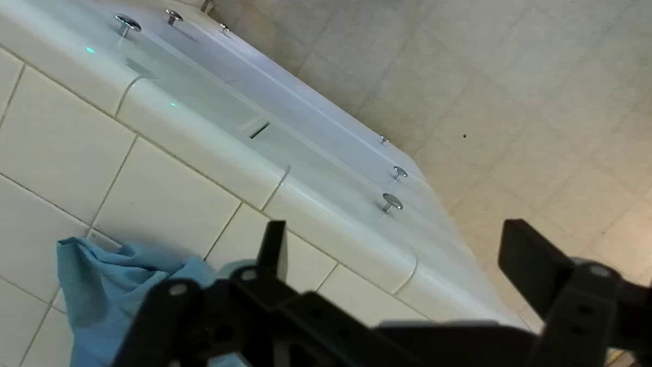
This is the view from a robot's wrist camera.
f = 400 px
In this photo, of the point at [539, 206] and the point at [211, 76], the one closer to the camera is the point at [211, 76].
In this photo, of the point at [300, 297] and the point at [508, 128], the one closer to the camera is the point at [300, 297].
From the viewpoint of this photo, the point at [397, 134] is 1.28 m away.
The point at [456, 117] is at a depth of 1.25 m.
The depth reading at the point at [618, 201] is 1.30 m.
